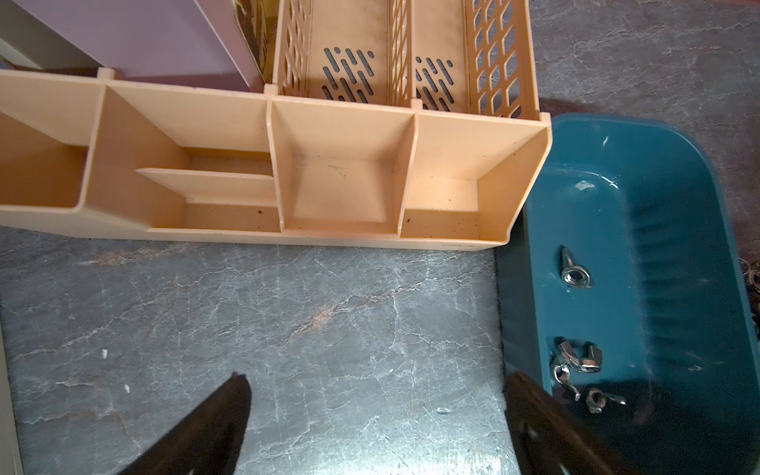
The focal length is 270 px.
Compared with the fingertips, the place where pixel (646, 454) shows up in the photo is lower.
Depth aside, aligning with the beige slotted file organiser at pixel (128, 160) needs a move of 13.7 centimetres to the left and 5.6 centimetres up.
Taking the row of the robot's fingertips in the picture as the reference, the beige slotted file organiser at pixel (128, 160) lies above it.
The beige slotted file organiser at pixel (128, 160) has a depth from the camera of 14.6 centimetres.
